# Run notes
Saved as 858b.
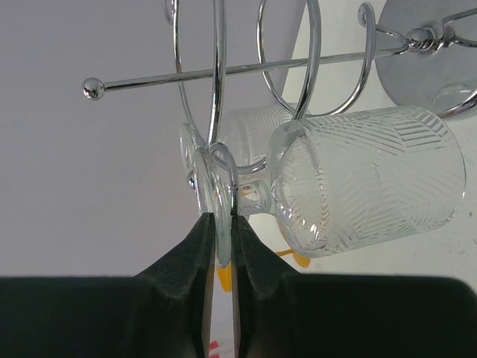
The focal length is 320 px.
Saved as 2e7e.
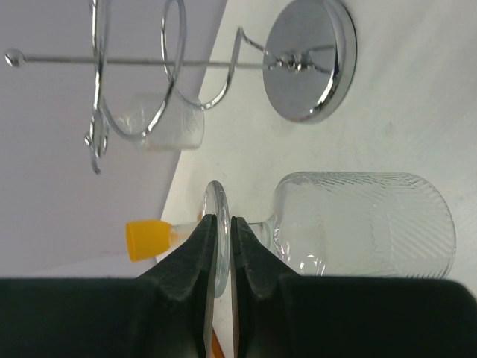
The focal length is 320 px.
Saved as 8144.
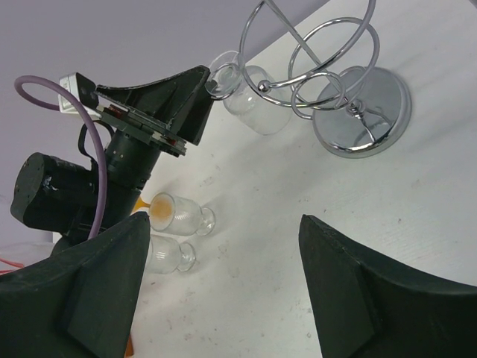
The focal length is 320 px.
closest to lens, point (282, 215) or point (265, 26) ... Point (282, 215).
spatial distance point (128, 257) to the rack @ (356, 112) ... 45.9 cm.
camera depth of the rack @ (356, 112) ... 49.8 cm.
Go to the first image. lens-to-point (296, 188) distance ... 14.3 cm.
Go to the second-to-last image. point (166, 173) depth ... 87.8 cm.
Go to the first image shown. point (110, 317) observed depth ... 3.0 cm.
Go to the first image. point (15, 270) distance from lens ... 71.8 cm.
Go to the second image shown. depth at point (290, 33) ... 39.5 cm.
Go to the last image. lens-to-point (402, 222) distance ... 44.2 cm.
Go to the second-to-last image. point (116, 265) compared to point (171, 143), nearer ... Point (171, 143).
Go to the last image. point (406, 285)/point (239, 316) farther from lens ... Point (239, 316).
